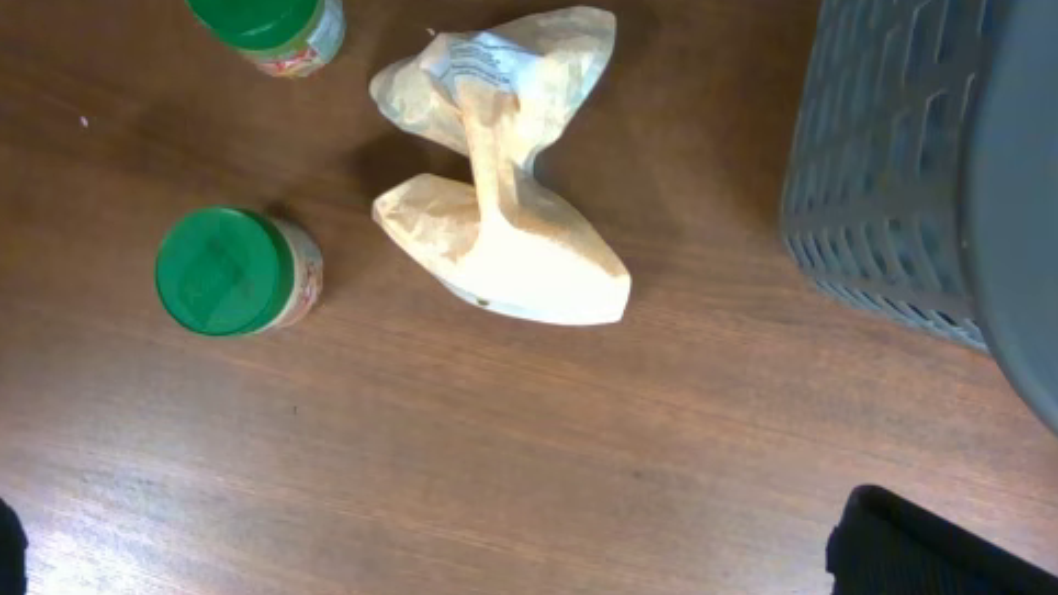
[request] Along the viewing direction, how far away is the green lid near <224, 253>?
[reply] 354 millimeters.
[request] What gripper opening do I need for the green lid near <224, 253>?
[reply] 68 millimeters.
